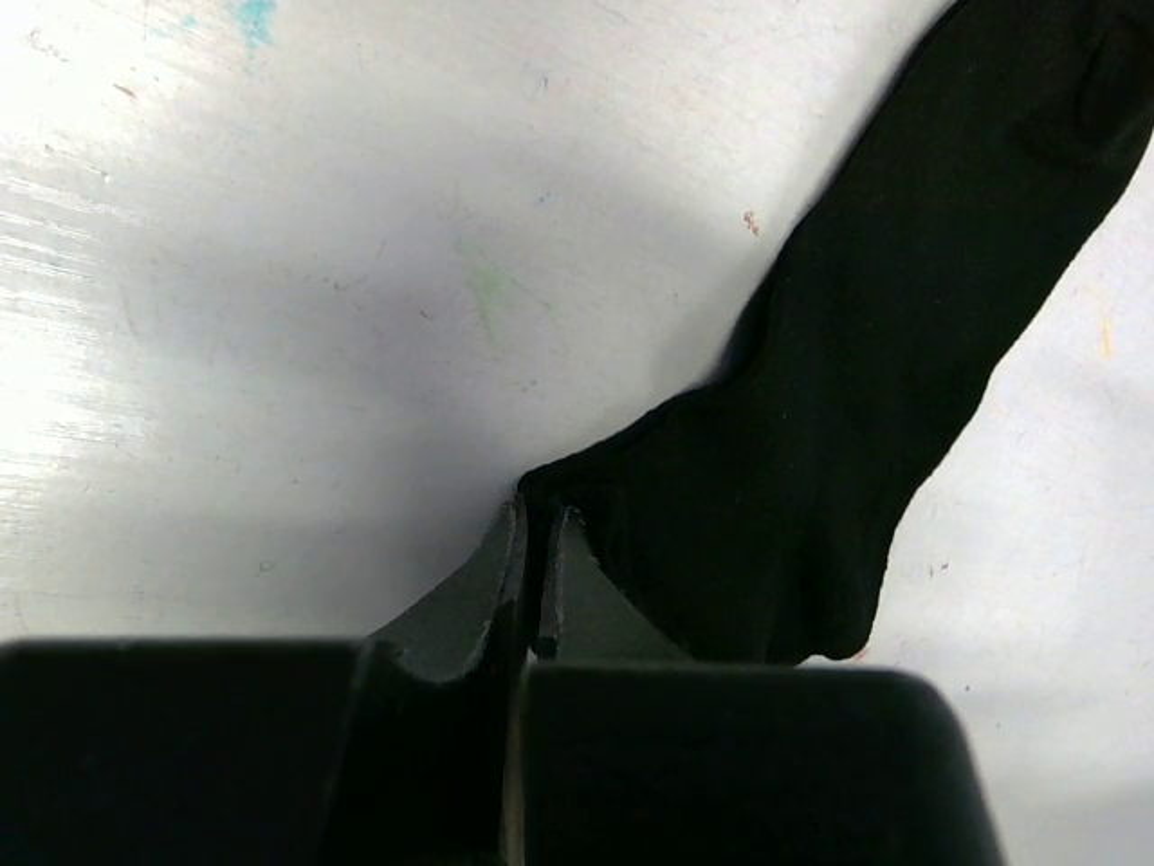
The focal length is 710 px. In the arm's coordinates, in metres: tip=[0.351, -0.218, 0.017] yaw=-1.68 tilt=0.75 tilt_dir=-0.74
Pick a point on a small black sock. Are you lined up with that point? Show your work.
Small black sock: at (743, 509)
Where the gripper would land if it went straight down: (530, 508)
Error right in the image ≈ 0.056 m
Error up in the image ≈ -0.009 m
Image right, in the arm's axes = (cos(yaw), sin(yaw)) = (cos(-1.68), sin(-1.68)) = (-0.109, -0.994)
Image up, in the arm's axes = (-sin(yaw), cos(yaw)) = (0.994, -0.109)
Move = error right * image right + error up * image up = 0.056 * (-0.109, -0.994) + (-0.009) * (0.994, -0.109) = (-0.015, -0.055) m
New position = tip + move = (0.351, -0.218) + (-0.015, -0.055) = (0.336, -0.273) m
Distance to move = sqrt((-0.015)^2 + (-0.055)^2) = 0.057 m
Lined up (within 0.02 m)? 0.057 >= 0.02, so no
